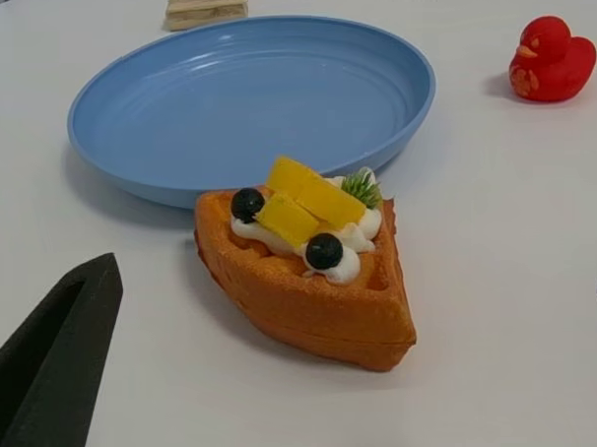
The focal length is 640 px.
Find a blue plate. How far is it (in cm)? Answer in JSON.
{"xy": [243, 93], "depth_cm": 39.0}
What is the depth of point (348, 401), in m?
0.223
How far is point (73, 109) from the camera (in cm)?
34.3
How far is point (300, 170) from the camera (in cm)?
23.6
